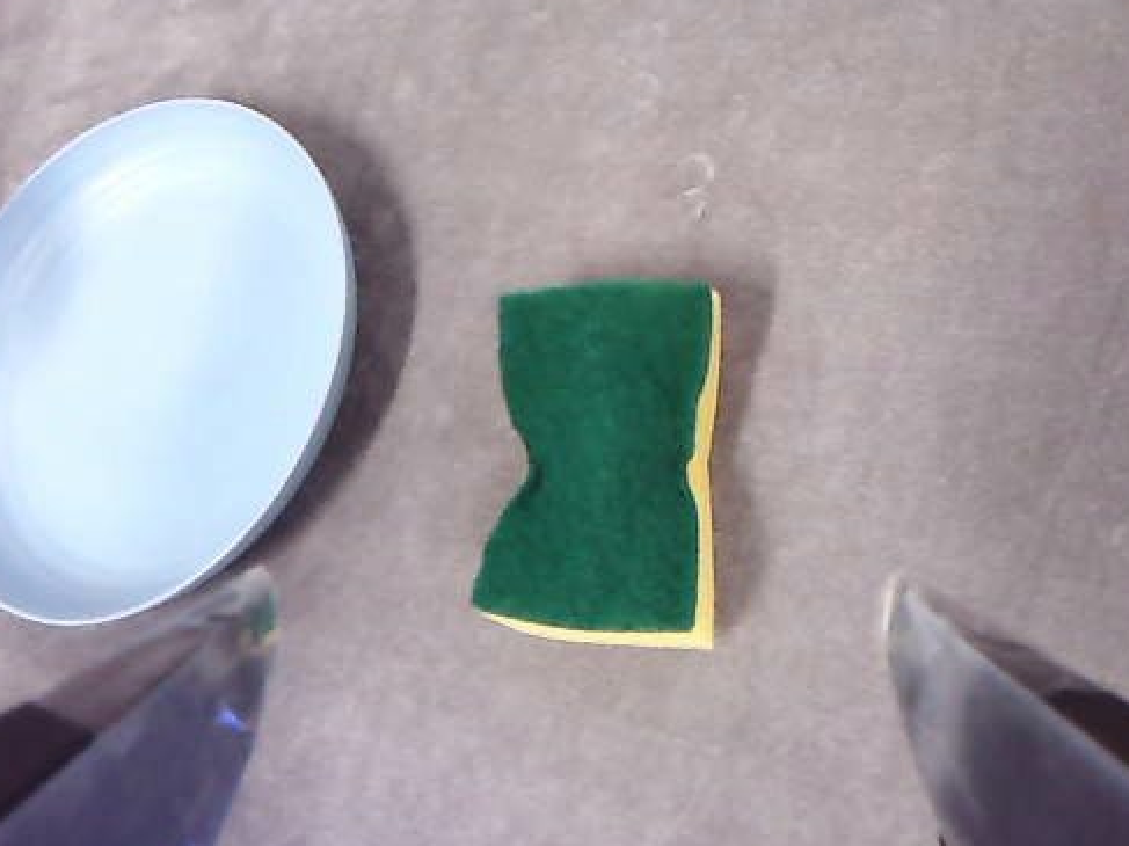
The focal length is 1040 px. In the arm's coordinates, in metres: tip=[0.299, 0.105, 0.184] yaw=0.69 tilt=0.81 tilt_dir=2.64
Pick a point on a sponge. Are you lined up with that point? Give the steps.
Sponge: pixel (599, 557)
Where the gripper would land if lowered vertically: (808, 716)
Error right in the image ≈ -0.049 m
Error up in the image ≈ 0.040 m
Image right, in the arm's axes = (cos(yaw), sin(yaw)) = (cos(0.69), sin(0.69)) = (0.771, 0.637)
Image up, in the arm's axes = (-sin(yaw), cos(yaw)) = (-0.637, 0.771)
Move = error right × image right + error up × image up = -0.049 × (0.771, 0.637) + 0.040 × (-0.637, 0.771) = (-0.063, 0.000) m
Target = tip + move = (0.299, 0.105) + (-0.063, 0.000) = (0.236, 0.105) m
Length of the move = √((-0.063)² + 0.000²) = 0.063 m
Lined up (within 0.02 m)? 0.063 ≥ 0.02, so no
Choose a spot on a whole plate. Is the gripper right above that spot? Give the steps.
Whole plate: pixel (140, 360)
Where the gripper would land if lowered vertically: (808, 716)
Error right in the image ≈ -0.245 m
Error up in the image ≈ 0.136 m
Image right, in the arm's axes = (cos(yaw), sin(yaw)) = (cos(0.69), sin(0.69)) = (0.771, 0.637)
Image up, in the arm's axes = (-sin(yaw), cos(yaw)) = (-0.637, 0.771)
Move = error right × image right + error up × image up = -0.245 × (0.771, 0.637) + 0.136 × (-0.637, 0.771) = (-0.276, -0.051) m
Target = tip + move = (0.299, 0.105) + (-0.276, -0.051) = (0.023, 0.054) m
Length of the move = √((-0.276)² + (-0.051)²) = 0.281 m
Lined up (within 0.02 m)? 0.281 ≥ 0.02, so no
